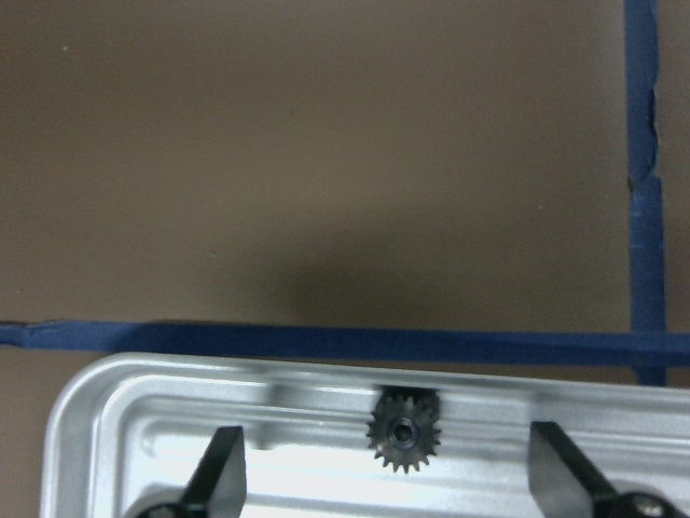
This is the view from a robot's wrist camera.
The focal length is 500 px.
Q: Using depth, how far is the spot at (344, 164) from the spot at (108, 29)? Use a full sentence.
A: The segment joining the spot at (344, 164) and the spot at (108, 29) has a length of 9.9 centimetres.
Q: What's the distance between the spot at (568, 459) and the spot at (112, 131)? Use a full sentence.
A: The Euclidean distance from the spot at (568, 459) to the spot at (112, 131) measures 17.3 centimetres.
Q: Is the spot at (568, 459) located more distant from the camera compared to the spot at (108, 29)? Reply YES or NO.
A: NO
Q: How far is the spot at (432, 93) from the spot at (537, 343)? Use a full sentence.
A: The real-world distance between the spot at (432, 93) and the spot at (537, 343) is approximately 8.6 centimetres.
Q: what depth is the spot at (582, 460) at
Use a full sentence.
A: Seen from the camera, the spot at (582, 460) lies at a depth of 12.3 centimetres.
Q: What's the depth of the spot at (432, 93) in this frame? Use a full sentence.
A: The camera sees the spot at (432, 93) at a depth of 16.2 centimetres.
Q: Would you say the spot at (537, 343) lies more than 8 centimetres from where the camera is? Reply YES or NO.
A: YES
